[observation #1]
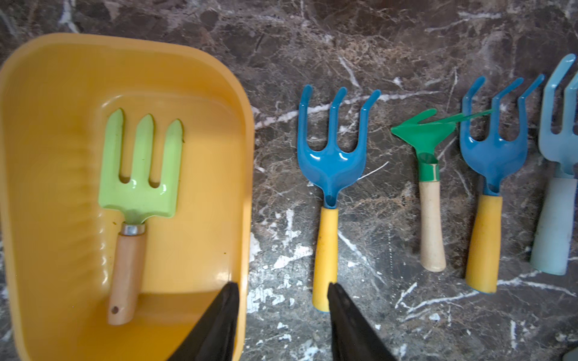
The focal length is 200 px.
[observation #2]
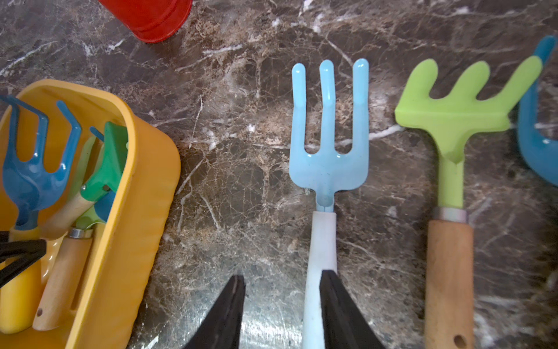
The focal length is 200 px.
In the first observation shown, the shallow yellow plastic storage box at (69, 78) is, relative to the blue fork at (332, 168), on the left.
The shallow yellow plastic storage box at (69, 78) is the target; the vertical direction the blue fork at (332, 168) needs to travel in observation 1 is up.
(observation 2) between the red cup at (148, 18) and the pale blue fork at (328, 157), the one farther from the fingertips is the red cup.
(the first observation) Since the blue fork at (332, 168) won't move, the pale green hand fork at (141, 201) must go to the right in the image to meet it.
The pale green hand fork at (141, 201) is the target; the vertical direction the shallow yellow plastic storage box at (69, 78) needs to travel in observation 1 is down.
